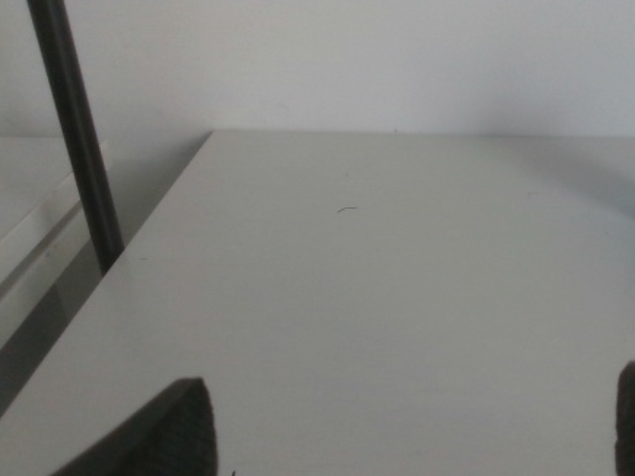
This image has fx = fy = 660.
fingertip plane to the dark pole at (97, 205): 32.5 cm
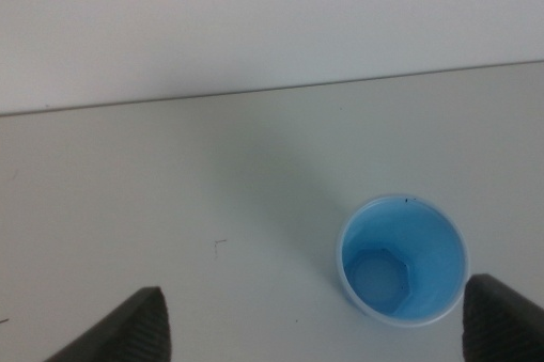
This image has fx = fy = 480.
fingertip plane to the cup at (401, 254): 19.1 cm
